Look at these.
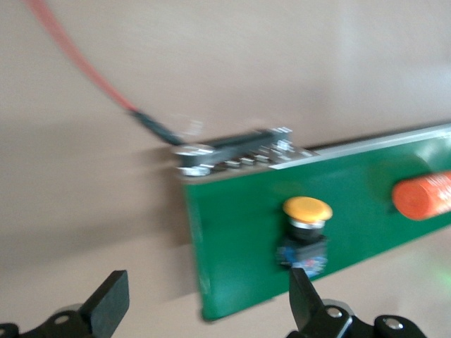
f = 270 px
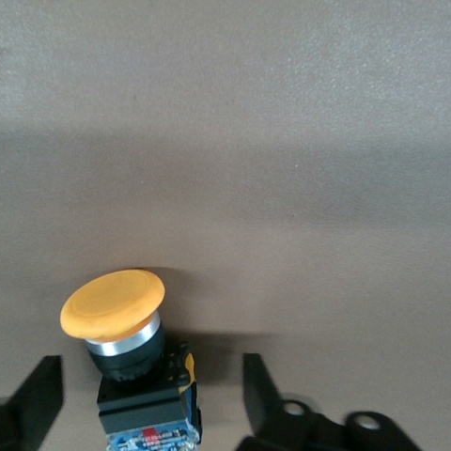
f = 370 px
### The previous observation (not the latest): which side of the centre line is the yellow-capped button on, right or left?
Right.

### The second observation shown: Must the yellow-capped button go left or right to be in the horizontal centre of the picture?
Right.

